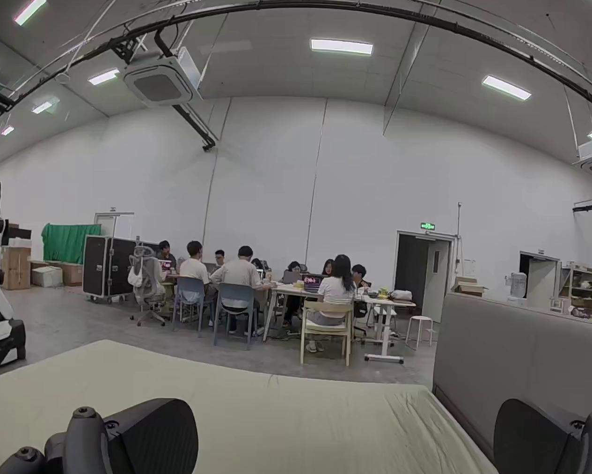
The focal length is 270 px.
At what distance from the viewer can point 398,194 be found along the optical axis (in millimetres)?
6080

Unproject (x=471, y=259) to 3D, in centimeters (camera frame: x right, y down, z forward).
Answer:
(434.7, 45.8, 566.5)

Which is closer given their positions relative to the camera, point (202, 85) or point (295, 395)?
point (295, 395)

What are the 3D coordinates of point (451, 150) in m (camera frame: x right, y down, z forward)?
(3.984, -2.469, 6.079)

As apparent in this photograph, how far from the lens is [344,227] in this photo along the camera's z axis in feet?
20.058

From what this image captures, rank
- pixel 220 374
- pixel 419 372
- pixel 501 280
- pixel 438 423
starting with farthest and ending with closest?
pixel 501 280 > pixel 419 372 > pixel 220 374 > pixel 438 423

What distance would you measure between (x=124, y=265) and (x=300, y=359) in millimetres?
4390

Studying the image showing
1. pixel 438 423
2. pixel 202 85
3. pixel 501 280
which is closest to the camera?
pixel 438 423

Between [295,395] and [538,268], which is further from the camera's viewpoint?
[538,268]

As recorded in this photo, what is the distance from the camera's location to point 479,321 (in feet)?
2.532

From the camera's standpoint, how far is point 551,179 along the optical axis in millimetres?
5650

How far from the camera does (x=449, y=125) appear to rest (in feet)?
20.229

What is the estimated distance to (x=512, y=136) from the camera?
229.98 inches

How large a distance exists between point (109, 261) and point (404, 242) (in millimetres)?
6895

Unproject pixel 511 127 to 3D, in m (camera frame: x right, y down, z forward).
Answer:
(5.769, -3.414, 5.453)

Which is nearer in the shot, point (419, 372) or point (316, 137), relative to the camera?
point (419, 372)

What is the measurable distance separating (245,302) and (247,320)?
819 mm

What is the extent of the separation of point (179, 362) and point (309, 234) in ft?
16.543

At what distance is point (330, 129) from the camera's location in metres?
6.457

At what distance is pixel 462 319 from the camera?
0.917 meters

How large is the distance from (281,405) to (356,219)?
549.3 cm

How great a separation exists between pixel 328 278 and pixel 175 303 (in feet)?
7.696

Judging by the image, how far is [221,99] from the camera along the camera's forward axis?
22.639 feet
